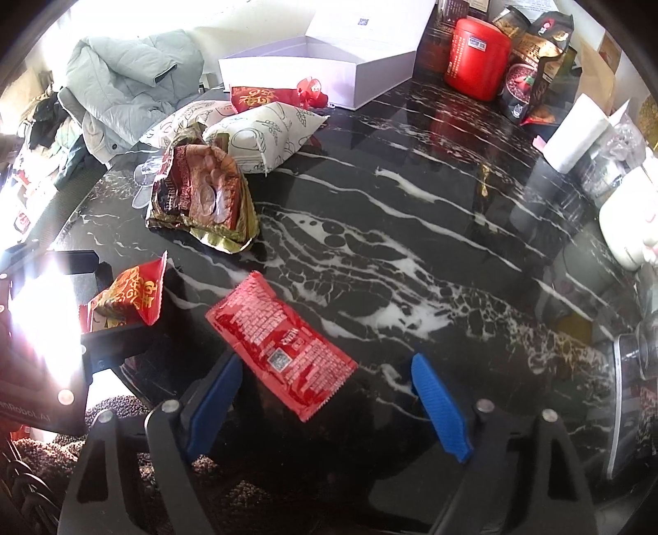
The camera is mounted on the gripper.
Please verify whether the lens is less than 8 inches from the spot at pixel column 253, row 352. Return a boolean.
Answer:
True
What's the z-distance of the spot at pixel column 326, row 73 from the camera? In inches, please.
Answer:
8.1 inches.
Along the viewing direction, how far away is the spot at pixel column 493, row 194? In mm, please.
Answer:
179 millimetres.
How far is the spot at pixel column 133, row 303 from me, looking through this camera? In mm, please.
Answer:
110 millimetres.
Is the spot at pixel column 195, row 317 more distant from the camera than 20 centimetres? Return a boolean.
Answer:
False
